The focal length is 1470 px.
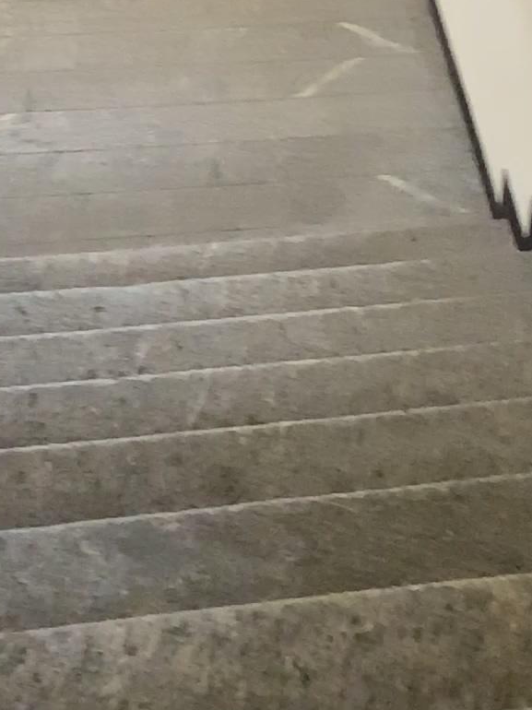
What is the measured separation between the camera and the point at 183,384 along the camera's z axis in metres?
3.09

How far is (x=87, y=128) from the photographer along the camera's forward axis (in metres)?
4.64

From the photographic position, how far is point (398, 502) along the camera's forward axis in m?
2.52

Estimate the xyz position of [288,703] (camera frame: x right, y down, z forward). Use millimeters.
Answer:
(30, 470, 1991)

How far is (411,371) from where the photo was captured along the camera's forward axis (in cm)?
310

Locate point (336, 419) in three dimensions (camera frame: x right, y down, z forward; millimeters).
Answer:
(139, 126, 2884)

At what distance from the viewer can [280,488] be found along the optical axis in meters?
2.60

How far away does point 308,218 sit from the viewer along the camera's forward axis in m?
4.21

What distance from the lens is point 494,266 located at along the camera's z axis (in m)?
3.79

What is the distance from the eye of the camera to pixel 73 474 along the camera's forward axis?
8.82ft

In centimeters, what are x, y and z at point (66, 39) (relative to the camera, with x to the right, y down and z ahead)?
(-66, -105, 494)

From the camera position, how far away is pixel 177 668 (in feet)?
6.78
